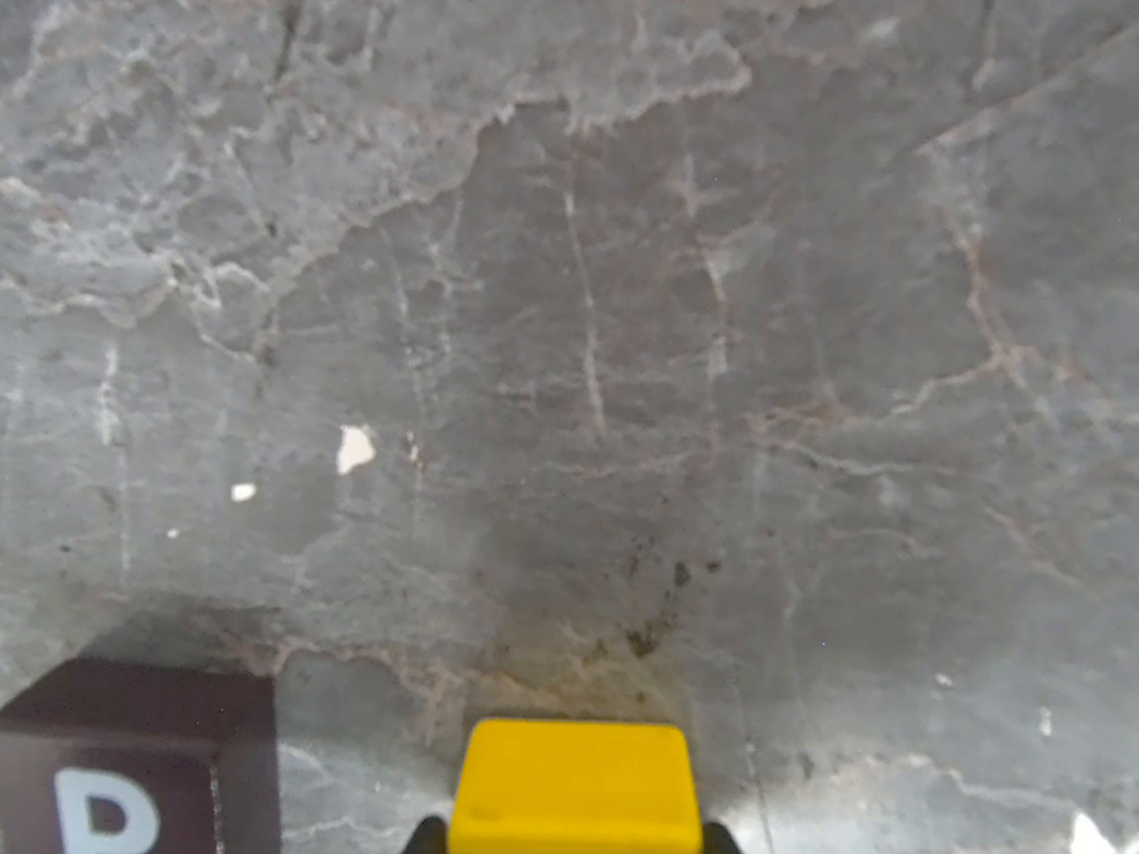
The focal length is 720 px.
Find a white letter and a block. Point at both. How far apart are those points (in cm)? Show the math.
White letter: pixel (76, 781), depth ~ 8.9 cm
Block: pixel (133, 755), depth ~ 8.8 cm
Difference across the image ~ 0.9 cm
Depth difference = 8.9 - 8.8 = 0.1 cm
Total distance = sqrt(difference across the image**2 + depth difference**2) = sqrt(0.9**2 + 0.1**2) = 0.9 cm
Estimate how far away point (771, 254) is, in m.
0.082
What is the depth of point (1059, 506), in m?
0.087
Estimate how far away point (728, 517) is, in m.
0.090
